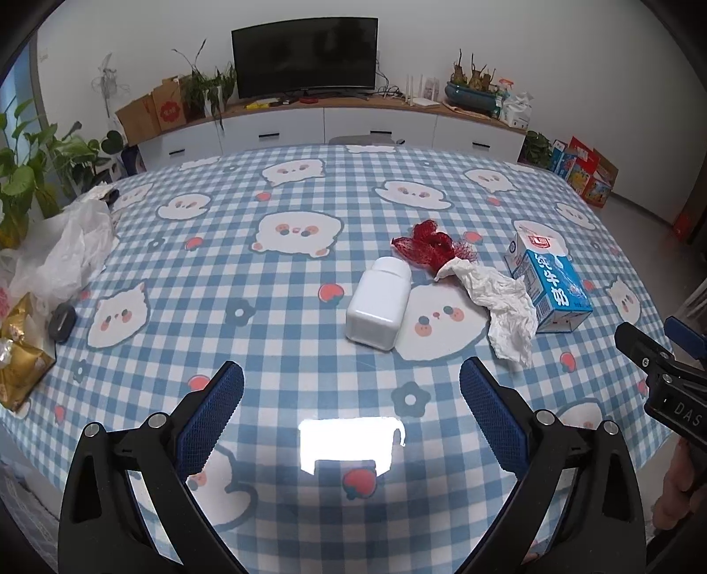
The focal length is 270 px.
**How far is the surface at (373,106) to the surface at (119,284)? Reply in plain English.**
The straight-line distance between the surface at (373,106) and the surface at (119,284) is 51.2 inches.

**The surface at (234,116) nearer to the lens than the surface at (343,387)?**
no

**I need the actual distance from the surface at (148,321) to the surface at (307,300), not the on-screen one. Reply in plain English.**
The distance of the surface at (148,321) from the surface at (307,300) is about 6.8 inches.

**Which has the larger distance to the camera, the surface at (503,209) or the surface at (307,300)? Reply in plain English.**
Comparing how far the surface at (503,209) and the surface at (307,300) are from the camera, the farther is the surface at (503,209).

